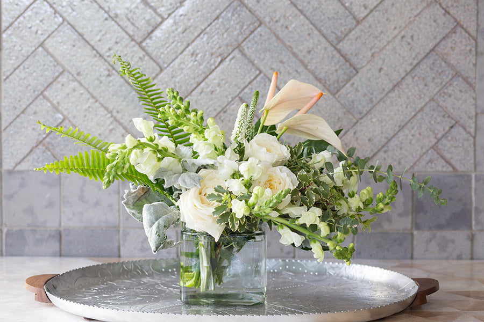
The width across the glass vase at 222,269 works out to 10.5 centimetres.
A ruler laid along the floral arrangement would read about 51.1 centimetres.
By my estimate, the floral arrangement is 89.7 centimetres from the camera.
